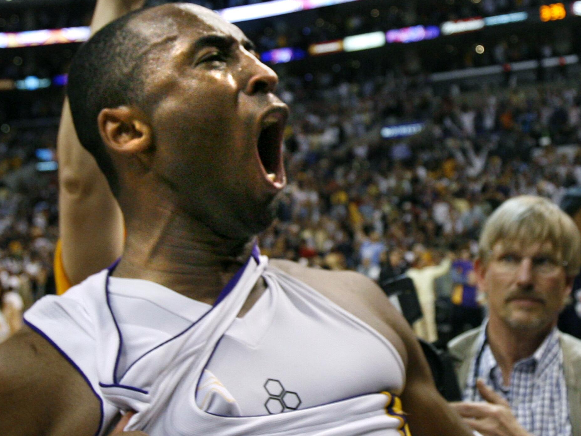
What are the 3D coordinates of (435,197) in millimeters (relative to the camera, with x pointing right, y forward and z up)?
(3315, 15555, 461)

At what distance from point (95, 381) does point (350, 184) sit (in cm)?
1709

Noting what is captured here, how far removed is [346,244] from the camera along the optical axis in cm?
1332

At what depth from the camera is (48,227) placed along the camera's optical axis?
19.2 metres

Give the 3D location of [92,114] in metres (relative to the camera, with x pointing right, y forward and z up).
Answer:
(-0.39, 1.33, 0.20)

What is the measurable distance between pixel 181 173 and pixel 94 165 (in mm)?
520

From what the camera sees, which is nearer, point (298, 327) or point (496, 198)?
point (298, 327)

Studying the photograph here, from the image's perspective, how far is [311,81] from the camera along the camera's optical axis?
26.5 meters

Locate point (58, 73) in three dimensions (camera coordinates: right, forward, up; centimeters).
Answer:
(-995, 2892, 618)

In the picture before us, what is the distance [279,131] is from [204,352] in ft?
1.47

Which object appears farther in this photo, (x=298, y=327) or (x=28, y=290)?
(x=28, y=290)

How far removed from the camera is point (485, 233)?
245 centimetres

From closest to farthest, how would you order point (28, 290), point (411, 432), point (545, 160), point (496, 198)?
point (411, 432) → point (496, 198) → point (28, 290) → point (545, 160)

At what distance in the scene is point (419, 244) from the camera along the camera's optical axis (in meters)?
12.0

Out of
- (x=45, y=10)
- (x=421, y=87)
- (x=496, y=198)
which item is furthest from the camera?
(x=45, y=10)

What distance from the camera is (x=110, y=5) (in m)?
1.72

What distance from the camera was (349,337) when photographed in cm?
124

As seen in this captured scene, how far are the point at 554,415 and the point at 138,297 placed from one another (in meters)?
1.54

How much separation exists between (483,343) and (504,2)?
80.0 ft

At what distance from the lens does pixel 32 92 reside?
97.0 ft

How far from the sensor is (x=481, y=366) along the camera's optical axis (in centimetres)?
241

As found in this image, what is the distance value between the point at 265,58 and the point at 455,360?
24.3 m

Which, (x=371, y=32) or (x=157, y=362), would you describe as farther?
(x=371, y=32)
